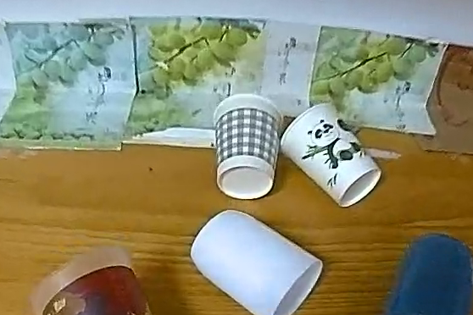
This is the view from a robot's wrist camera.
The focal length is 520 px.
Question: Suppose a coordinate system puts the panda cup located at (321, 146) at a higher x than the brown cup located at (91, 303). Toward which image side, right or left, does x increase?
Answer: Right

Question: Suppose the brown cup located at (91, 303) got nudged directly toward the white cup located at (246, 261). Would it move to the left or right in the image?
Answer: Right

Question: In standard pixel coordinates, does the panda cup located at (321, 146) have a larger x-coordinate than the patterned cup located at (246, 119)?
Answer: Yes

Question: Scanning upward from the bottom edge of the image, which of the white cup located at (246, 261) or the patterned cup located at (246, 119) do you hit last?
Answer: The patterned cup

